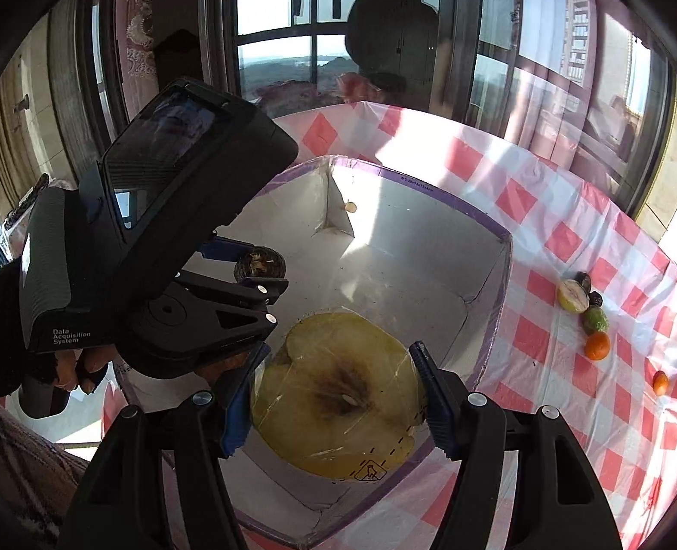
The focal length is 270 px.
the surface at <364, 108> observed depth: 380 mm
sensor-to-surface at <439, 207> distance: 273 mm
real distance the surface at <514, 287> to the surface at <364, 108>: 370 mm
